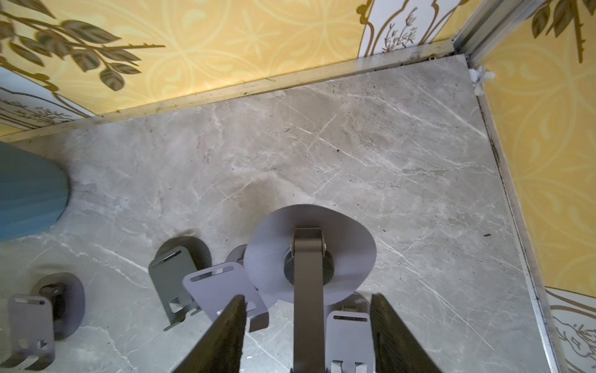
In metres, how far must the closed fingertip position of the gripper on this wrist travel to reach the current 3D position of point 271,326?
0.226

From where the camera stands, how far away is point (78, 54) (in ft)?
0.835

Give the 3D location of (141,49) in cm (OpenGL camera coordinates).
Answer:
(-20.6, 16.3, -26.5)

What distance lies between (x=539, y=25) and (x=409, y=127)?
0.190 m

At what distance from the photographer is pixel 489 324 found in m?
0.270

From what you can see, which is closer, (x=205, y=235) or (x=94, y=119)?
(x=205, y=235)

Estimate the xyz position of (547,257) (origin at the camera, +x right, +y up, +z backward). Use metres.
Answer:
(0.323, -0.087, -0.278)

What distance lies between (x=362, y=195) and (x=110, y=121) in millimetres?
406

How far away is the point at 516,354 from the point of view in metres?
0.264

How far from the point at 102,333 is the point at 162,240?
13.8cm

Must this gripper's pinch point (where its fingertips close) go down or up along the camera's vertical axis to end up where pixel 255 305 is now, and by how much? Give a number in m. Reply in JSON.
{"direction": "down", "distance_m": 0.064}

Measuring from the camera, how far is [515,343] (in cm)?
26.6

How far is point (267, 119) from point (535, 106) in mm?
385

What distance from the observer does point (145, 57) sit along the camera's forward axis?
0.275 metres

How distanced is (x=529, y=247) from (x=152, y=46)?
1.799ft

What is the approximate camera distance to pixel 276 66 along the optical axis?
321 millimetres

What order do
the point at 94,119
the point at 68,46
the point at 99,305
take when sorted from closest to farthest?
the point at 68,46, the point at 99,305, the point at 94,119

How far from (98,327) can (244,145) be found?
0.308 m

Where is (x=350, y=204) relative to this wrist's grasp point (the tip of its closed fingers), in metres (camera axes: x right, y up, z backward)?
(0.065, 0.029, -0.202)

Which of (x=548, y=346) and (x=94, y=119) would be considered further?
(x=94, y=119)

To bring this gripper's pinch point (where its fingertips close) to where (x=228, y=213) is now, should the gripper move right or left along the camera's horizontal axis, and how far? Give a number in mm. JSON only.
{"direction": "left", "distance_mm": 110}

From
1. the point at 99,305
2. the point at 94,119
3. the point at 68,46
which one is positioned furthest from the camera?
the point at 94,119

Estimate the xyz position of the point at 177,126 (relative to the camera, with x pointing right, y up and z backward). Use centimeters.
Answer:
(-19.7, 8.8, -32.6)

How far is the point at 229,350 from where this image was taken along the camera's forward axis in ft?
0.231

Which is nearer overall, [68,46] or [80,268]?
[68,46]

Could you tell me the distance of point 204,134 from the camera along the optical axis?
32.2cm

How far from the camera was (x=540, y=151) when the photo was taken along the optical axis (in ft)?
0.977
